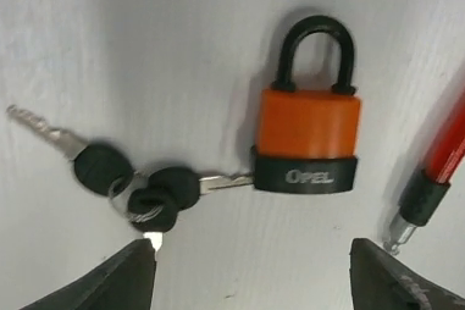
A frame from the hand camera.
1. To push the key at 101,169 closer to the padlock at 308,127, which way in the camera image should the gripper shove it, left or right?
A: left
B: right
B
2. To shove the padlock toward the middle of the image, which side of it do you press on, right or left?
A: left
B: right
B
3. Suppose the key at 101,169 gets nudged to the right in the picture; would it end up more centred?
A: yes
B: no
A
